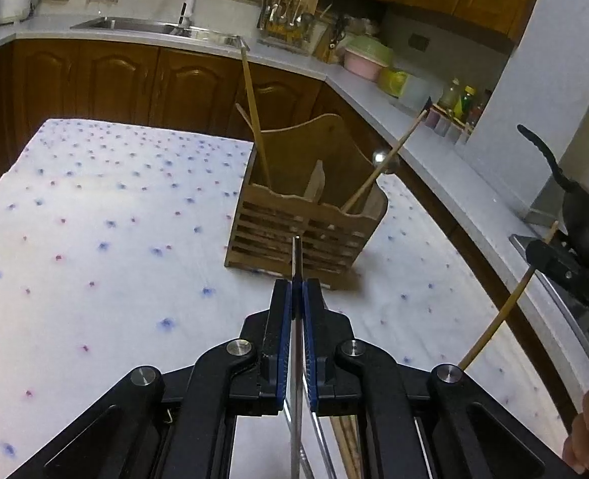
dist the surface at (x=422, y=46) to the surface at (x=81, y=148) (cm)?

From the surface at (x=422, y=46) to the surface at (x=81, y=148) it is 167.8 cm.

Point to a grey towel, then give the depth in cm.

This image doesn't seem to have a grey towel in it.

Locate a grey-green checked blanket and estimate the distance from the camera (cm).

No grey-green checked blanket in view, so I can't say.

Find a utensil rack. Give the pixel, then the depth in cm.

(x=287, y=13), 124.7 cm

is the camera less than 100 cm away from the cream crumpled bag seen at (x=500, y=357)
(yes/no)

I can't see the cream crumpled bag here.

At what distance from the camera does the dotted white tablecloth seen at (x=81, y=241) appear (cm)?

Along the camera's viewing axis, the dotted white tablecloth seen at (x=81, y=241) is 29.6 cm out.

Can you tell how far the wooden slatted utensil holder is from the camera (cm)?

In camera coordinates, the wooden slatted utensil holder has a depth of 31.7 cm.

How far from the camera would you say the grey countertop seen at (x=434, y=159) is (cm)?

Along the camera's viewing axis, the grey countertop seen at (x=434, y=159) is 78.2 cm out.

